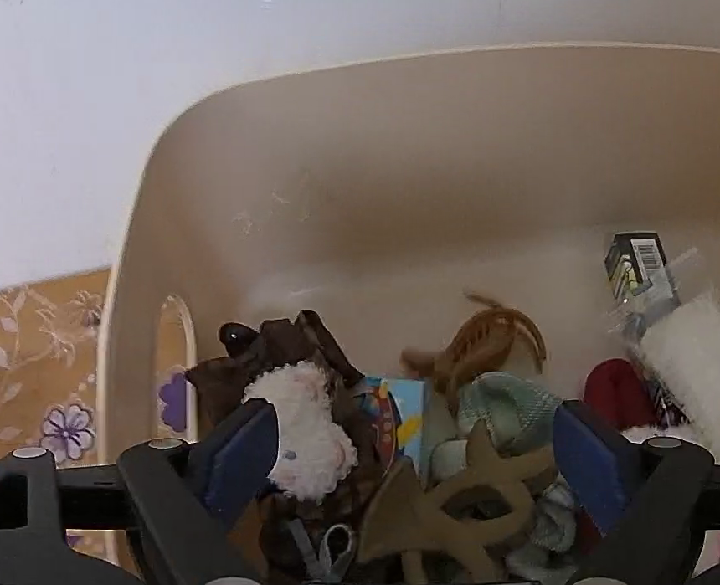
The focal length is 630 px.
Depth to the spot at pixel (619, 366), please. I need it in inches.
9.0 inches
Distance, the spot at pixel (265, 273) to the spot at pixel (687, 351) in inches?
6.7 inches
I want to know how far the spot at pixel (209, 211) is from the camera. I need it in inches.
8.7 inches
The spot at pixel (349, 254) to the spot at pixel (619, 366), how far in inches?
4.6 inches
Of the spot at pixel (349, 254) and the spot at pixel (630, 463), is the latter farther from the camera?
no
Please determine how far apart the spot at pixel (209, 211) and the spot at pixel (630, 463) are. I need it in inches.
6.7 inches
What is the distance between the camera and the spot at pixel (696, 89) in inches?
7.6 inches
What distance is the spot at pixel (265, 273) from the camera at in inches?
10.1 inches
